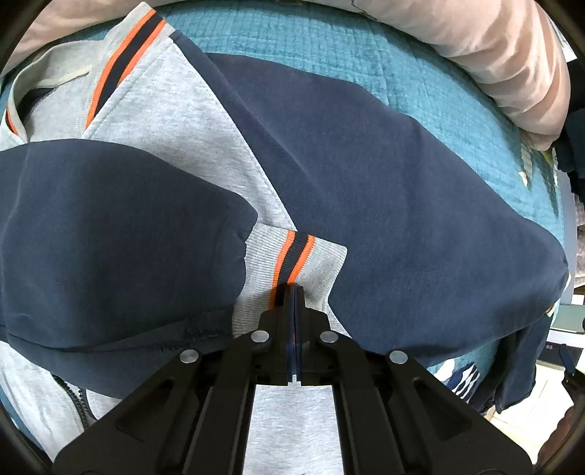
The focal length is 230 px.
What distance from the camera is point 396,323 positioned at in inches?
5.59

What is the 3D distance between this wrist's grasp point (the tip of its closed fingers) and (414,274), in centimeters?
9.0

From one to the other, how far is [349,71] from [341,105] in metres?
0.04

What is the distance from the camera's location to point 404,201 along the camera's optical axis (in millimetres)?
137

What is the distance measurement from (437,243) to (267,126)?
0.15m

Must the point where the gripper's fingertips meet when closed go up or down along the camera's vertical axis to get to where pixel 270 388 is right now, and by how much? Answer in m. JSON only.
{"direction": "down", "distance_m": 0.058}

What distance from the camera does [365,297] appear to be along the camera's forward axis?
0.14 m

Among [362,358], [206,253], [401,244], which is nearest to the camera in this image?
[362,358]

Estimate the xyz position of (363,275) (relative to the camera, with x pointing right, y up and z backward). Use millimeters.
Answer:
(45, -24, -133)

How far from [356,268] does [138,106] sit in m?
0.17

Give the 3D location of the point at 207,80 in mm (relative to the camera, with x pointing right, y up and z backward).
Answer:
(-50, 93, -100)

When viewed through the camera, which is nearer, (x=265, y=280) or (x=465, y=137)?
(x=265, y=280)

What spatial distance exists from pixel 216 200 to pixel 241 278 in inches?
1.61

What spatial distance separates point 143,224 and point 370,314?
5.59 inches

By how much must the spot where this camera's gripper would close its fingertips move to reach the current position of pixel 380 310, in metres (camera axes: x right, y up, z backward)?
(0.061, -0.015, -0.008)

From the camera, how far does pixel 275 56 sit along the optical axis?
0.12 metres

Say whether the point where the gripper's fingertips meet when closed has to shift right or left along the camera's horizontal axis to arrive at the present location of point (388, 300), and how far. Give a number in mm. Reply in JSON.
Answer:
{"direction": "right", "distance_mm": 67}

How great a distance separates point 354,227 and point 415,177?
0.211 feet

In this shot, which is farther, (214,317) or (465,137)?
(465,137)

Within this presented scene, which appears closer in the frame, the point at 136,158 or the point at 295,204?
the point at 136,158

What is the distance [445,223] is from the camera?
14.8 centimetres

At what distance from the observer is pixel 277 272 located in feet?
0.38

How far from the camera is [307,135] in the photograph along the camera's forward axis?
12.1 cm

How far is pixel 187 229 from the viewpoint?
93 mm

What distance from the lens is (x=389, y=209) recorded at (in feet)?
0.44

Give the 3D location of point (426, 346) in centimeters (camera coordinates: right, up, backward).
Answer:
(11.8, -9.5, -15.2)

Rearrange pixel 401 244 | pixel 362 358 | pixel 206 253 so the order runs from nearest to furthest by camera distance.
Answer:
pixel 362 358 → pixel 206 253 → pixel 401 244
